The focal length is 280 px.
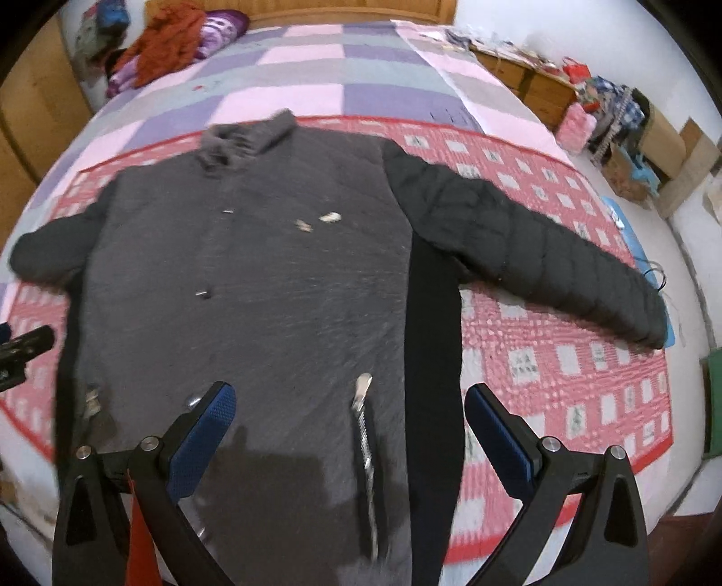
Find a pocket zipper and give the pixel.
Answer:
[363,428]

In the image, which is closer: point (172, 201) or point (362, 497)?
point (362, 497)

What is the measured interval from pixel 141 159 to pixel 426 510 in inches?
29.23

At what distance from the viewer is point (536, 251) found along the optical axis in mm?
232

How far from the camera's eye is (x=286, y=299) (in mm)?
248

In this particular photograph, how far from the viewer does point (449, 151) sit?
0.414 metres

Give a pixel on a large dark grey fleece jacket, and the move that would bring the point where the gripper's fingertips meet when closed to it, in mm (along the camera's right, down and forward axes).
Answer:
(253,280), offset (-101, -59, 124)

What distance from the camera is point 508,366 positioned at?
10.11 inches

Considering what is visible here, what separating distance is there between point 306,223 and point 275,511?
28.4cm

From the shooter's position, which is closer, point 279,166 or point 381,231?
point 381,231

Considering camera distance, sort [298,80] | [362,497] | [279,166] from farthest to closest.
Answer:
[298,80] > [279,166] > [362,497]

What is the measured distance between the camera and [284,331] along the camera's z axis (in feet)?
0.774

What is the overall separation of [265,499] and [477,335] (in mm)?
260

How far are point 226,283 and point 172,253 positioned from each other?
84 millimetres

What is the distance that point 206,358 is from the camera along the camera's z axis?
0.710 feet

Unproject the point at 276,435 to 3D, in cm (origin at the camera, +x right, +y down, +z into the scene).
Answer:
(-6.6, 11.0, 20.2)

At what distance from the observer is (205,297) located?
9.46 inches

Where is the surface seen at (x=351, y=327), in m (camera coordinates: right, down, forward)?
(-0.004, 0.022, 0.243)

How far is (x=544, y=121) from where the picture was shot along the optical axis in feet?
4.133

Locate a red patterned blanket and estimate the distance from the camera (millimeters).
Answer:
(563, 360), 258 millimeters
